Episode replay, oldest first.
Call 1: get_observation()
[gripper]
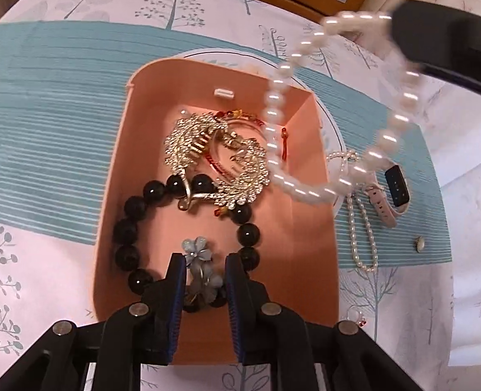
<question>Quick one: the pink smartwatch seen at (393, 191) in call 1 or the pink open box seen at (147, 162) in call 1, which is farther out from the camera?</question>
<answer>pink smartwatch</answer>
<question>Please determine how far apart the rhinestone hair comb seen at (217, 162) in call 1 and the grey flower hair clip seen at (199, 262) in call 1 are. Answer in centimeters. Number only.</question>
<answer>7</answer>
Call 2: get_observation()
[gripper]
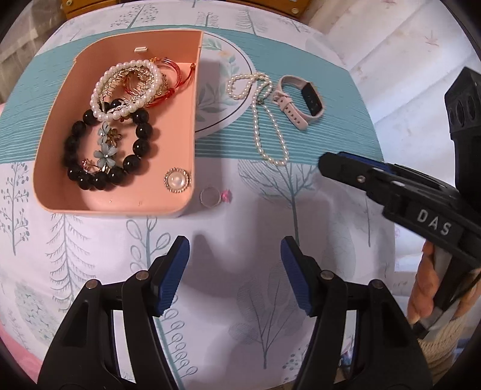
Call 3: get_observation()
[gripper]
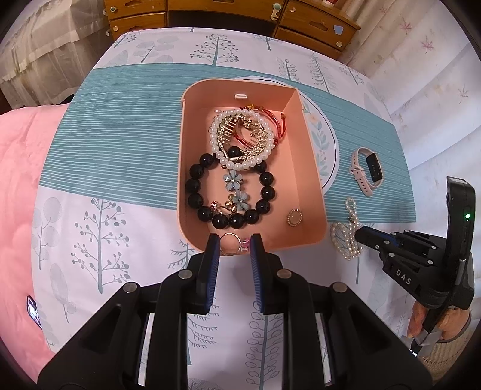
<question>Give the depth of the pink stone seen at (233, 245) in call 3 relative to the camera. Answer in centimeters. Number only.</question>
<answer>17</answer>
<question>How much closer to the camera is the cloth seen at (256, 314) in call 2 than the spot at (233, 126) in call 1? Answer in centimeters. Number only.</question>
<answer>6</answer>
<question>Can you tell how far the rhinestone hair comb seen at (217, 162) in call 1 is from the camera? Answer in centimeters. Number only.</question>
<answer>17</answer>
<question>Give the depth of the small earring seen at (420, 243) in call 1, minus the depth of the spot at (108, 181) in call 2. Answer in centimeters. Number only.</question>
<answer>11</answer>
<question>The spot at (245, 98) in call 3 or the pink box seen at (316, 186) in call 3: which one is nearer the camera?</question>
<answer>pink box seen at (316, 186) in call 3</answer>
